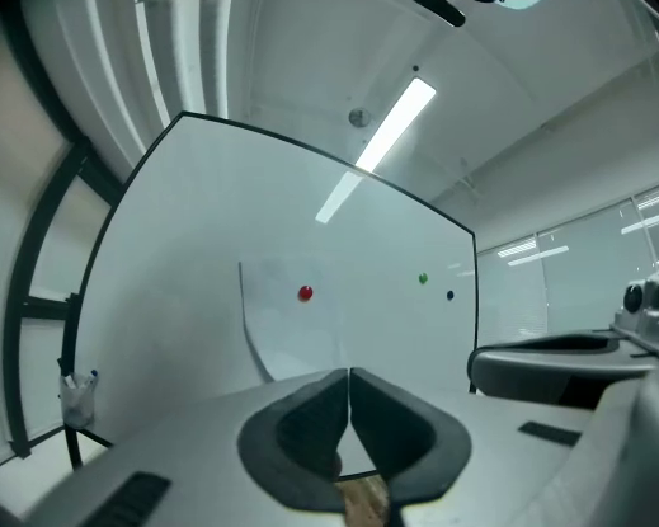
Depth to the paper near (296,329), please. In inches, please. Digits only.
15.2
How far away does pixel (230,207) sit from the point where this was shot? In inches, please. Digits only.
16.2
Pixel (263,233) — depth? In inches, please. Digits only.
16.6
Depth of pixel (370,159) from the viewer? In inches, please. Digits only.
70.8
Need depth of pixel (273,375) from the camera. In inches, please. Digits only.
13.5
